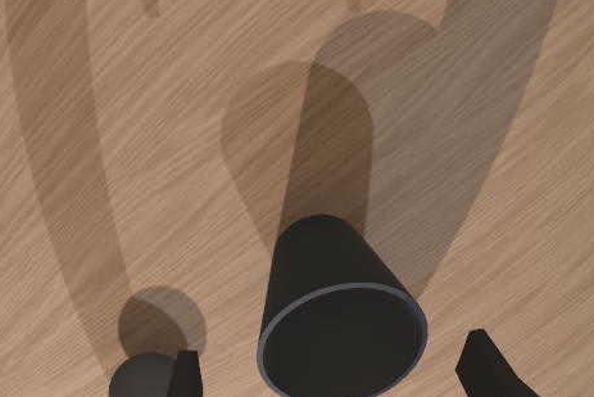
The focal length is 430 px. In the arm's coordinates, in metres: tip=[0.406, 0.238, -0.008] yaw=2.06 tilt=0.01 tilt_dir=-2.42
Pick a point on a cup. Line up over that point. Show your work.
Cup: at (336, 326)
Spot straight below the gripper: (320, 290)
Gap right in the picture ≈ 0.023 m
Gap up in the picture ≈ -0.072 m
Picture right, in the arm's axes = (cos(yaw), sin(yaw)) = (cos(2.06), sin(2.06)) = (-0.470, 0.883)
Picture up, in the arm's axes = (-sin(yaw), cos(yaw)) = (-0.883, -0.470)
Move = gap right · picture right + gap up · picture up = 0.023 · (-0.470, 0.883) + (-0.072) · (-0.883, -0.470) = (0.053, 0.054) m
New position = tip + move = (0.406, 0.238) + (0.053, 0.054) = (0.459, 0.292) m
Distance to move = √(0.053² + 0.054²) = 0.076 m
Lined up before the move (within 0.02 m)? 0.076 ≥ 0.02, so no
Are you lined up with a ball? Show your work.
Ball: at (140, 391)
Spot straight below the gripper: (320, 290)
Gap right in the picture ≈ -0.110 m
Gap up in the picture ≈ -0.115 m
Picture right, in the arm's axes = (cos(yaw), sin(yaw)) = (cos(2.06), sin(2.06)) = (-0.470, 0.883)
Picture up, in the arm's axes = (-sin(yaw), cos(yaw)) = (-0.883, -0.470)
Move = gap right · picture right + gap up · picture up = -0.110 · (-0.470, 0.883) + (-0.115) · (-0.883, -0.470) = (0.153, -0.043) m
New position = tip + move = (0.406, 0.238) + (0.153, -0.043) = (0.559, 0.195) m
Distance to move = √(0.153² + (-0.043)²) = 0.159 m
Lined up (within 0.02 m)? 0.159 ≥ 0.02, so no
